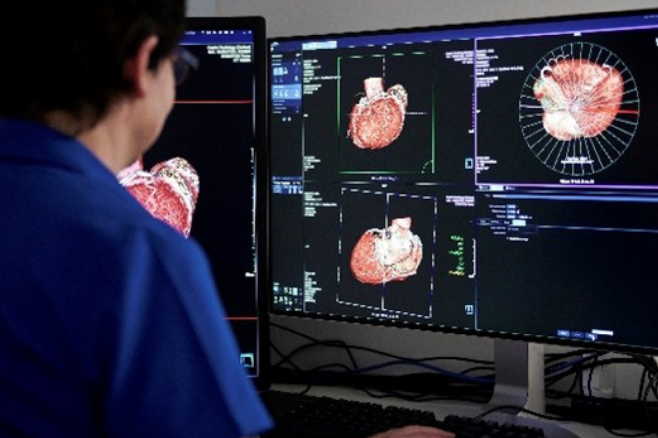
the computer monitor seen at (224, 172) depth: 2.04m
